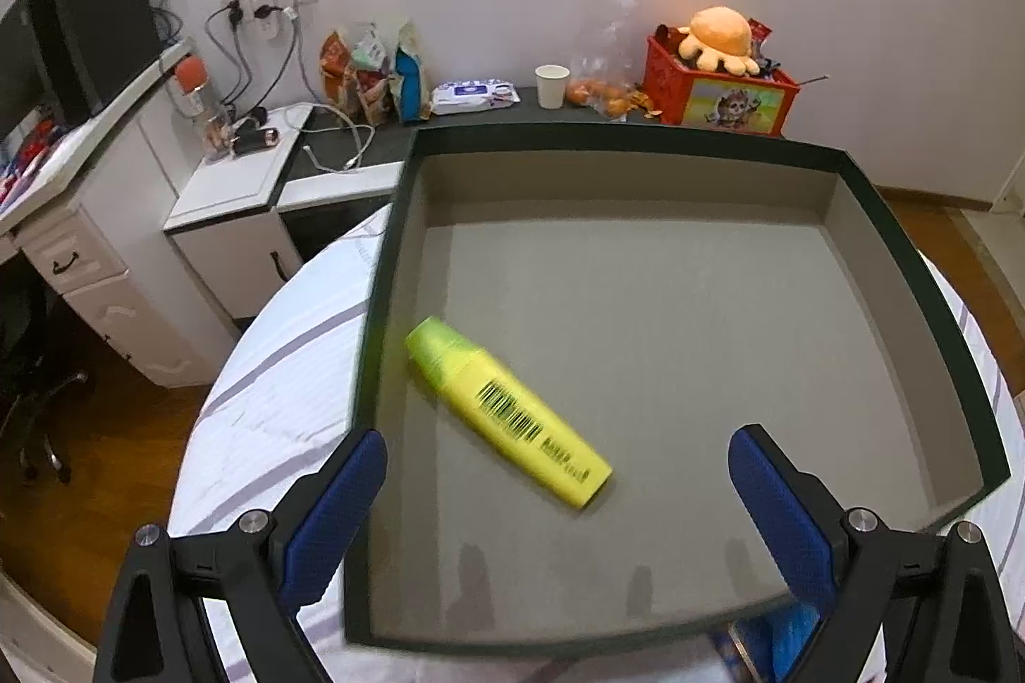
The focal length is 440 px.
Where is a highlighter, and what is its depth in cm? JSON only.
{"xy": [508, 414], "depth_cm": 17.3}
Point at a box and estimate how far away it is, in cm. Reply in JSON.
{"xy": [910, 294], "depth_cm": 19.2}
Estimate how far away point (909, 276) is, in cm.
19.2
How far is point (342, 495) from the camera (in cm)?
8.2
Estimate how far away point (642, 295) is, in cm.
23.0
